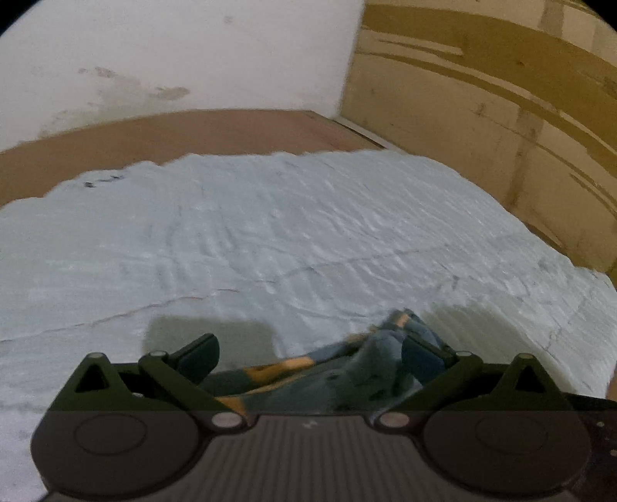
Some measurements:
### Report the depth difference of the surface at column 468, row 228 with respect to the bed located at column 309, row 232. If something is missing from the image, reply 'absent'.
Along the optical axis, the surface at column 468, row 228 lies beyond the bed located at column 309, row 232 by 10.9 centimeters.

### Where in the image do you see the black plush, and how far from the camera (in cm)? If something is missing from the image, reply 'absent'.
absent

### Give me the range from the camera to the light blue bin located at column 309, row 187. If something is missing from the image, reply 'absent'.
absent

### Is the surface at column 227, row 195 in excess of 10 centimeters from the lens?
Yes.

